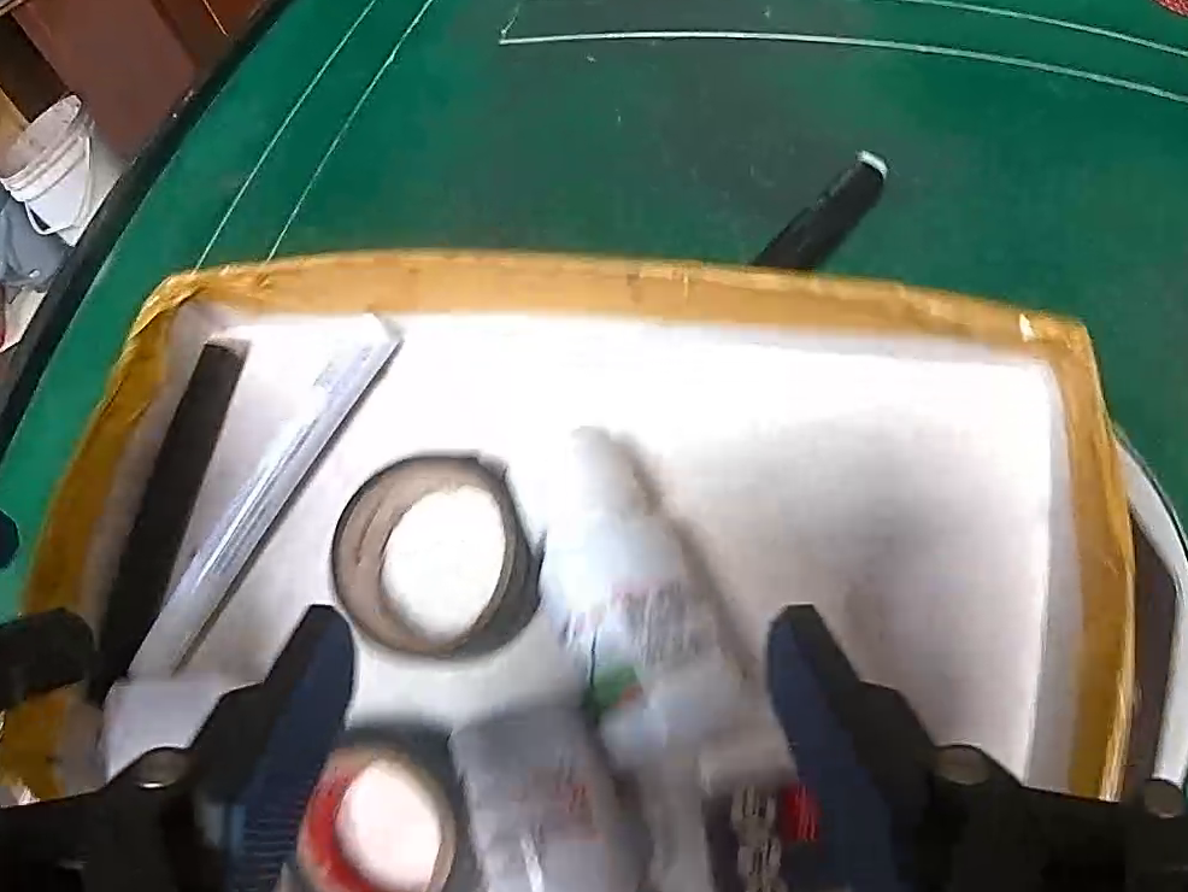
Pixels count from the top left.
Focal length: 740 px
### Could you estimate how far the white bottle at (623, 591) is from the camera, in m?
0.154

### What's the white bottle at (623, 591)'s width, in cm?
3.4

